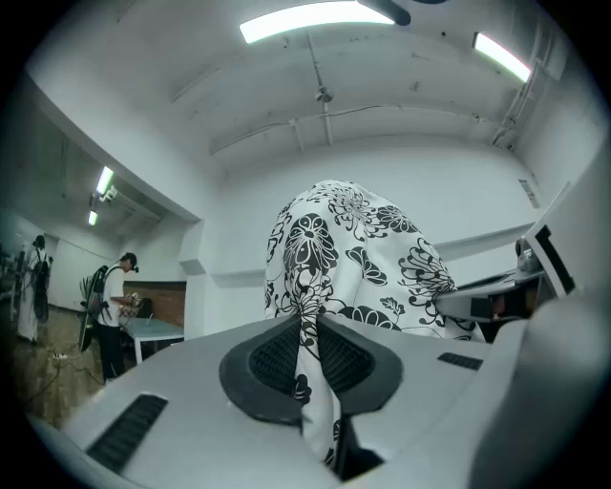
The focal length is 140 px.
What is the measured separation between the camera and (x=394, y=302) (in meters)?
0.144

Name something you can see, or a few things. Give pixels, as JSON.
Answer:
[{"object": "cushion", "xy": [348, 253]}, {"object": "fabric", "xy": [307, 358]}]

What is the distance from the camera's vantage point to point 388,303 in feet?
0.469

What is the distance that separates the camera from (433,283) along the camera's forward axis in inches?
5.80
